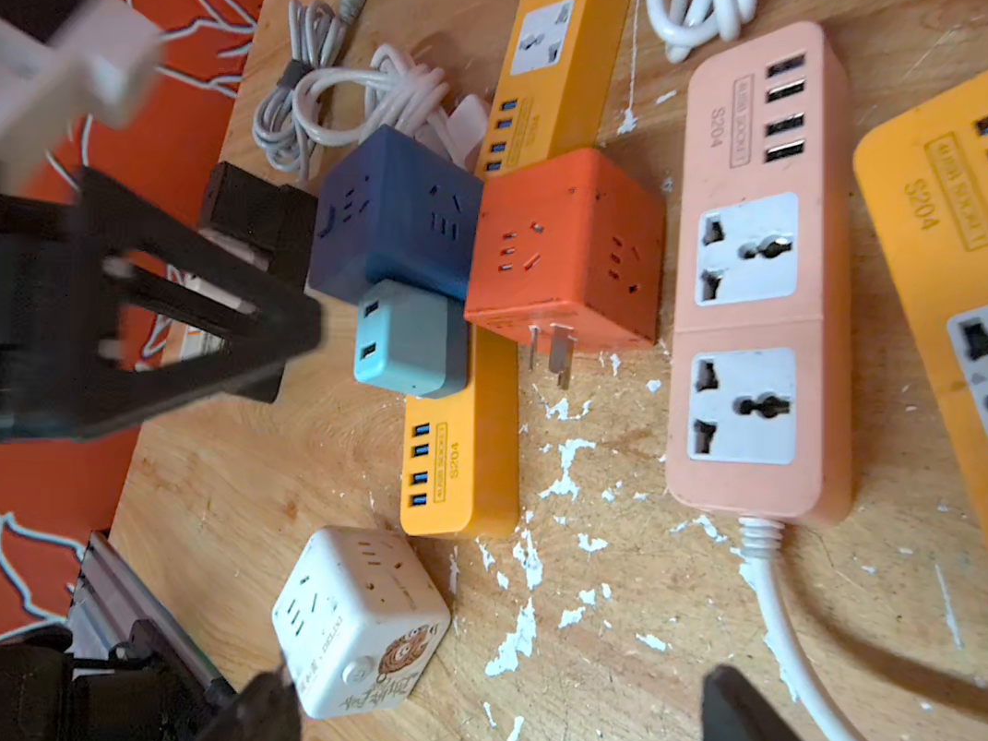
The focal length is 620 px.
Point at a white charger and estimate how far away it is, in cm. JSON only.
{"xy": [362, 618], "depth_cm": 26.2}
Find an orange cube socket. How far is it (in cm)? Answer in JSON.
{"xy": [571, 226], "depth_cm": 22.8}
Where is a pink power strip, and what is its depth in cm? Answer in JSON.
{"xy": [762, 306], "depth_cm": 20.0}
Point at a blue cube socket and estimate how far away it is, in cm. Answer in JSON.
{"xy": [398, 203], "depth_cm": 26.4}
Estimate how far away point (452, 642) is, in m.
0.30
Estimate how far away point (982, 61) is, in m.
0.20
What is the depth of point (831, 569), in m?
0.20
